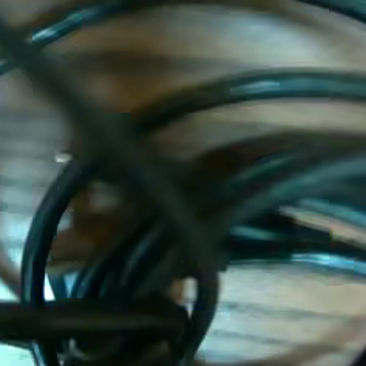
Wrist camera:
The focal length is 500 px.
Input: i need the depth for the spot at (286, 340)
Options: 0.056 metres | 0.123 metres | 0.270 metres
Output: 0.123 metres
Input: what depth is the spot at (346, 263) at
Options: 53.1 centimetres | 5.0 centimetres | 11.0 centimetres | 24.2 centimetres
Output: 11.0 centimetres
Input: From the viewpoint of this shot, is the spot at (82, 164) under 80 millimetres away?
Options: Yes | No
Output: No
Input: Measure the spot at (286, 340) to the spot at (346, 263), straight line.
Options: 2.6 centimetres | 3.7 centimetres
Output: 2.6 centimetres
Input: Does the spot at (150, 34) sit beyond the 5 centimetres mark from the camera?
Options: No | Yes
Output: Yes
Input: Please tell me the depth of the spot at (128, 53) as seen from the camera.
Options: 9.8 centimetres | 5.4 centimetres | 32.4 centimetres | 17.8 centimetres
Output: 9.8 centimetres
